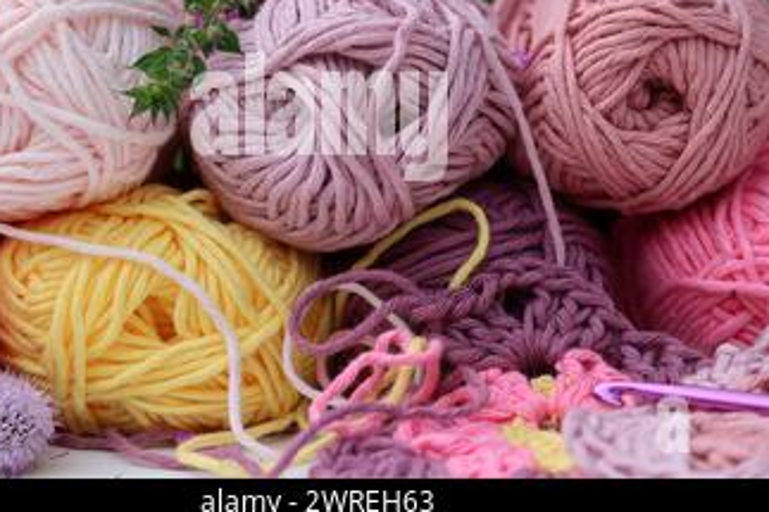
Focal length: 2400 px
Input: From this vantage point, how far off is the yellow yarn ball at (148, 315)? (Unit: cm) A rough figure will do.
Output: 61 centimetres
